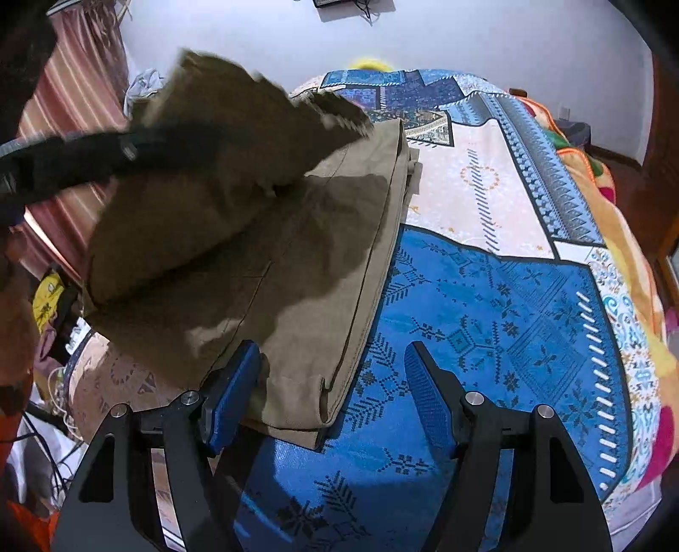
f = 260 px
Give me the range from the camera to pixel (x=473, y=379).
12.0 cm
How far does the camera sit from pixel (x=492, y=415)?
6.1 cm
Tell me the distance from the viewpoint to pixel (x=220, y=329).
12.7 cm
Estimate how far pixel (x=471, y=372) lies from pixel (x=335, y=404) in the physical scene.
7.7 cm
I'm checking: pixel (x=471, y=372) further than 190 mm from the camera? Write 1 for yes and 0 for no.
0
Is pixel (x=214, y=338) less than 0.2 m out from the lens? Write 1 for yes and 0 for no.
1
